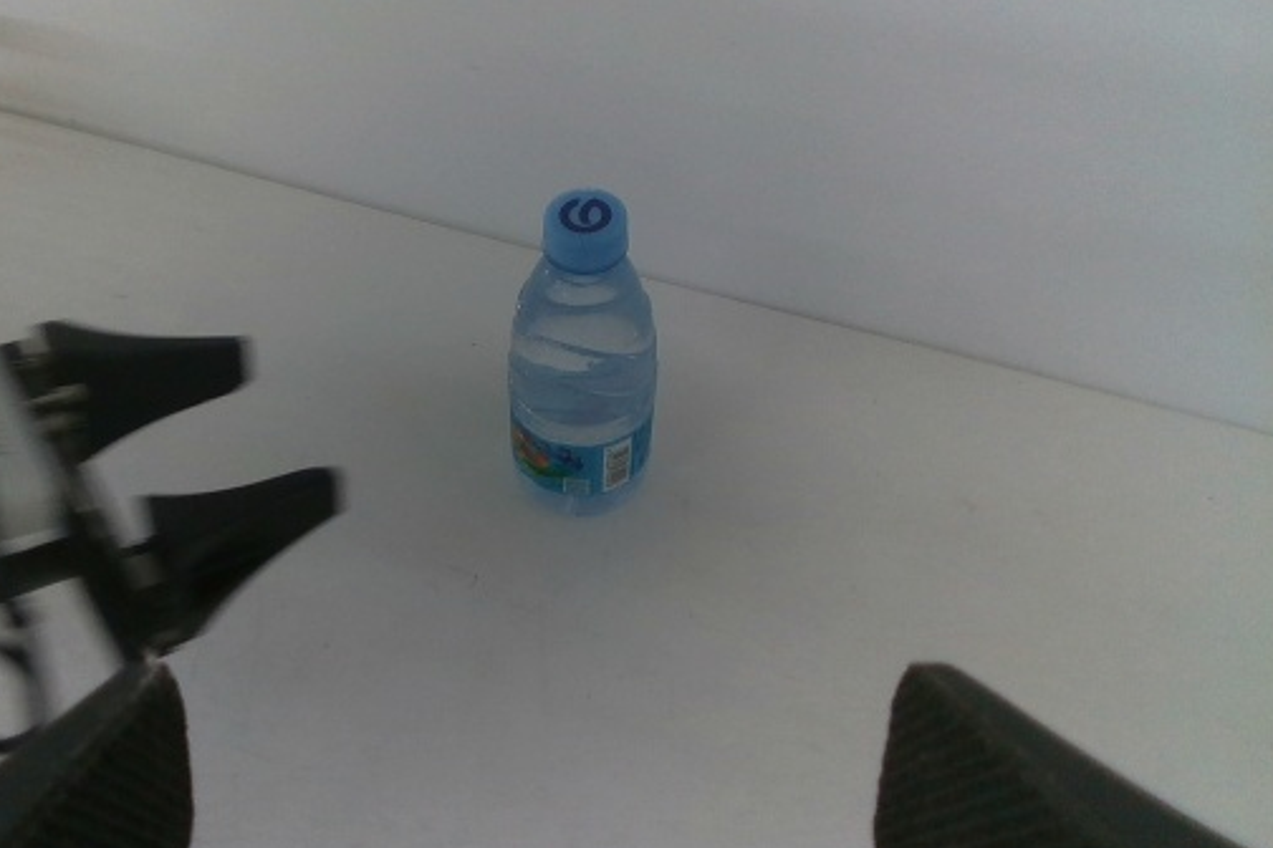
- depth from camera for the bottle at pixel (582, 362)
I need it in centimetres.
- Around 45 centimetres
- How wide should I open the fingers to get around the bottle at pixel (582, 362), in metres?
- Around 0.06 metres
